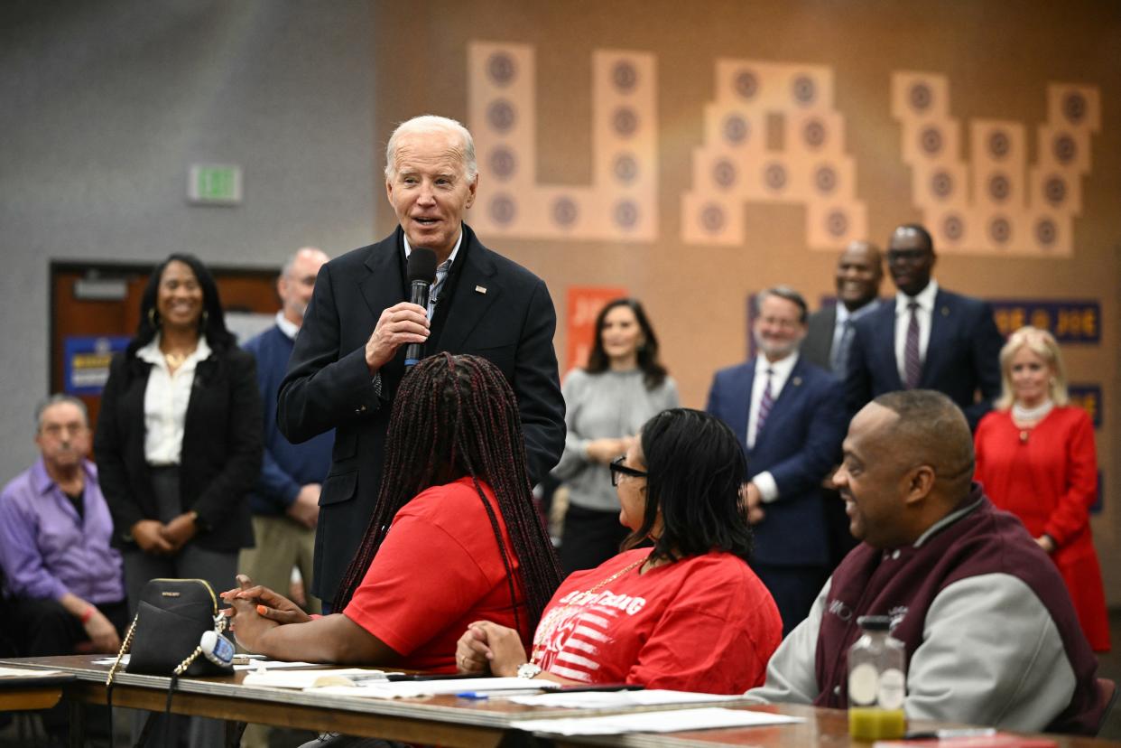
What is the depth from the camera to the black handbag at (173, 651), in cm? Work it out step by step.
Edges: (205, 580), (134, 747)
Actual size across the view: about 28.2 cm
Size in pixels = sqrt((205 - 134)^2 + (747 - 580)^2) = 181 px
Focal length: about 2730 px
Distance from the camera = focal length * actual size / size in pixels = 2730 * 28.2 / 181 = 425.3 cm
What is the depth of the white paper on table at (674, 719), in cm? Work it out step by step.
Edges: (526, 731), (777, 714)
Actual size across the view: about 30.2 cm
Size in pixels = sqrt((777 - 526)^2 + (731 - 714)^2) = 252 px
Distance from the camera = focal length * actual size / size in pixels = 2730 * 30.2 / 252 = 327.2 cm
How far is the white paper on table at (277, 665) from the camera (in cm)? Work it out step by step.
Edges: (234, 660), (332, 668)
Actual size across the view: about 16.0 cm
Size in pixels = sqrt((332 - 234)^2 + (668 - 660)^2) = 98 px
Distance from the camera = focal length * actual size / size in pixels = 2730 * 16.0 / 98 = 445.7 cm
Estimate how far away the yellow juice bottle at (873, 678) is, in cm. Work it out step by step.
Edges: (875, 615), (877, 741)
Actual size across the view: about 14.6 cm
Size in pixels = sqrt((877 - 875)^2 + (741 - 615)^2) = 126 px
Distance from the camera = focal length * actual size / size in pixels = 2730 * 14.6 / 126 = 316.3 cm
